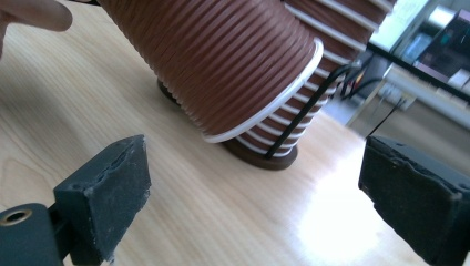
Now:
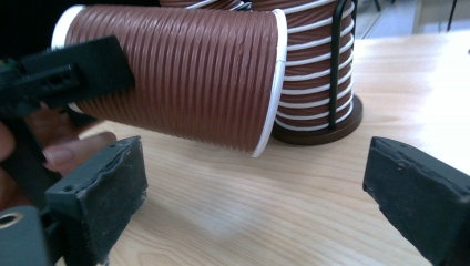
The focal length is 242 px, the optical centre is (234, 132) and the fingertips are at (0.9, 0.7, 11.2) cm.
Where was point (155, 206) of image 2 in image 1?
[61, 123]
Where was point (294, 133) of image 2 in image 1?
[236, 142]
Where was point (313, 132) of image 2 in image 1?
[251, 151]
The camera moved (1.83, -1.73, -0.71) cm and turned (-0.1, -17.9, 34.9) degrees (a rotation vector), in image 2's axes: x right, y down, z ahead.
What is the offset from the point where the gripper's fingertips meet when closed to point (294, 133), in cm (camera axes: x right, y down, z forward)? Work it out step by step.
Match in image 1: (236, 142)
Lens distortion: small
Corrected for the turn = (236, 142) rotated by (0.1, 17.9, -34.9) degrees = (315, 116)
Disparity in x = 315 - 294 = 21 px
Pixels from centre = 315 - 234 = 81 px
Depth = (focal length · move right - pixels from centre · move ahead) / disparity = (242 · 1.83 - 81 · (-0.71)) / 21 = (442.86 - (-57.51)) / 21 = 500.37 / 21 = 23.8 cm
Right of the camera = (x - centre x) · depth / focal length = (294 - 234) · 23.8 / 242 = 5.9 cm
Down from the camera = (y - centre y) · depth / focal length = (133 - 132) · 23.8 / 242 = 0.1 cm
From the fingertips = (right, down, depth) - fingertips = (5.9, 0.1, 23.8) - (0.9, 0.7, 11.2) = (5.0, -0.6, 12.6) cm
Between the fingers? no
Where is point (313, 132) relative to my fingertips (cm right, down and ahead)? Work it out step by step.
Match in image 1: (251, 151)
Lens distortion: small
Corrected for the turn = (251, 151) rotated by (0.1, 17.9, -34.9) degrees = (335, 114)
Disparity in x = 335 - 313 = 22 px
Pixels from centre = 335 - 234 = 101 px
Depth = (focal length · move right - pixels from centre · move ahead) / disparity = (242 · 1.83 - 101 · (-0.71)) / 22 = (442.86 - (-71.71)) / 22 = 514.57 / 22 = 23.4 cm
Right of the camera = (x - centre x) · depth / focal length = (313 - 234) · 23.4 / 242 = 7.6 cm
Down from the camera = (y - centre y) · depth / focal length = (132 - 132) · 23.4 / 242 = 0.0 cm
From the fingertips = (right, down, depth) - fingertips = (7.6, 0.0, 23.4) - (0.9, 0.7, 11.2) = (6.7, -0.7, 12.2) cm
Between the fingers? no
